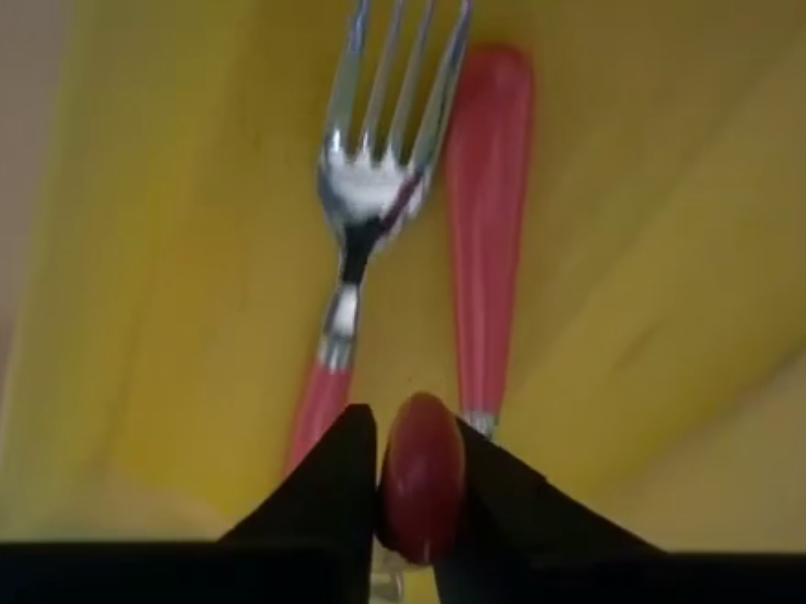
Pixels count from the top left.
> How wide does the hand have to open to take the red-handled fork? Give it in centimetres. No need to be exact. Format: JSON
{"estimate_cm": 1}
